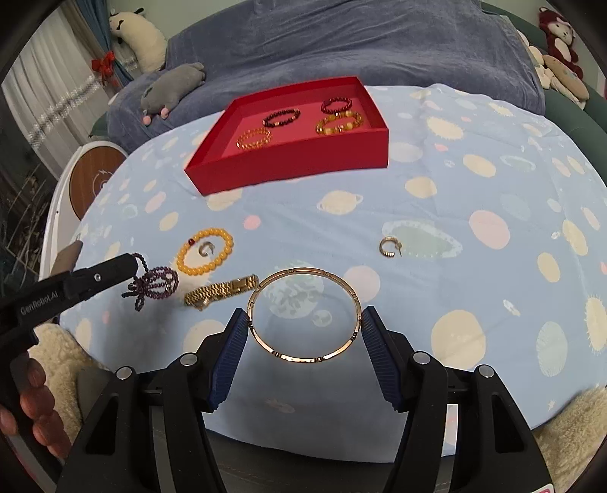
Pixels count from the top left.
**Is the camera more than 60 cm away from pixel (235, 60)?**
Yep

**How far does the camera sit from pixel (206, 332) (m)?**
About 0.184 m

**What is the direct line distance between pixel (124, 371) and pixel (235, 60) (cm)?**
About 149.9 cm

